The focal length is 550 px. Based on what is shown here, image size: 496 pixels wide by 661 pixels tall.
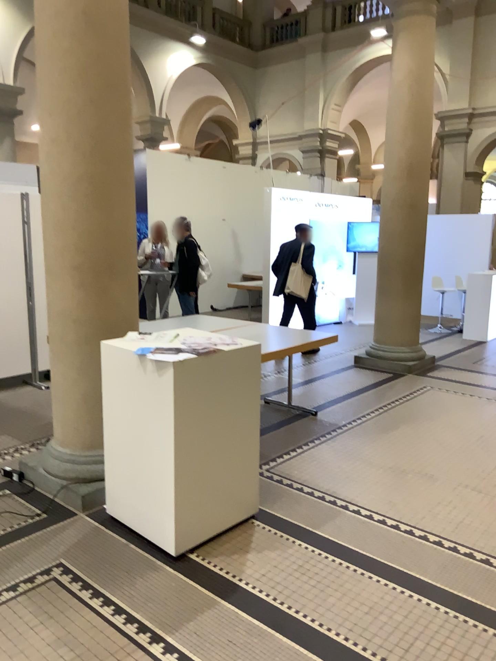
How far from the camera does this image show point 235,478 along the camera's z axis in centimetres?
294

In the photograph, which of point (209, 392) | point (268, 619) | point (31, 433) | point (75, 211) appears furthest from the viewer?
point (31, 433)

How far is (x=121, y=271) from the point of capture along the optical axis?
3.26 m

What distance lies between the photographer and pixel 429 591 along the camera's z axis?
2.45 meters

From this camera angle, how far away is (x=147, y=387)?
8.62 ft

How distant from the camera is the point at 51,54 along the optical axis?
2.94 meters

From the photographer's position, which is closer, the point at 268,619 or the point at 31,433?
the point at 268,619

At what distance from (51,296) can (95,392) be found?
0.62 metres

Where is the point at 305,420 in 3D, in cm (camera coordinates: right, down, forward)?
(47, 78, 462)

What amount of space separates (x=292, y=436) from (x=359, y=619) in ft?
6.77

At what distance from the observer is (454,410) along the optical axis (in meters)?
4.83

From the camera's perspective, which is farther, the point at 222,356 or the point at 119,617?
the point at 222,356

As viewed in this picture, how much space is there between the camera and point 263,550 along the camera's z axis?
2762 mm

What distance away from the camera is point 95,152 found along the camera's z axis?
3021 millimetres

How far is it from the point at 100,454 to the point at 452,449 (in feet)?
8.14

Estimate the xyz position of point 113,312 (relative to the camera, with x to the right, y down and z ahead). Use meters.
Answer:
(-0.80, -0.10, 3.26)

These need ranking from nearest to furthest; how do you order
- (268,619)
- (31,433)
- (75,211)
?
(268,619) < (75,211) < (31,433)

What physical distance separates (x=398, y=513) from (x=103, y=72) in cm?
295

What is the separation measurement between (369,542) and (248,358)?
113cm

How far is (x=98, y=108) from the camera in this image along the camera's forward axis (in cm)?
300

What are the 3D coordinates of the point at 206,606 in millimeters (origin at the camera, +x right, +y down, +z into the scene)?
(-179, 1177, 2326)

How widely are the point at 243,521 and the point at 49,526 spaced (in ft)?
3.40
